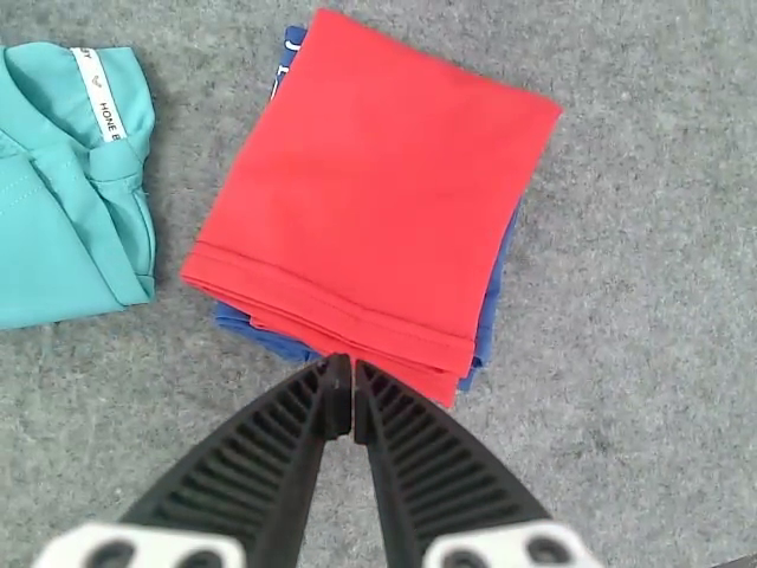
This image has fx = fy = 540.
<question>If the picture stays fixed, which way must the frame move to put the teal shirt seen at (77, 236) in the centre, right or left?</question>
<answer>left</answer>
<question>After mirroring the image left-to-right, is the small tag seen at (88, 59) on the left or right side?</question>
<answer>right</answer>
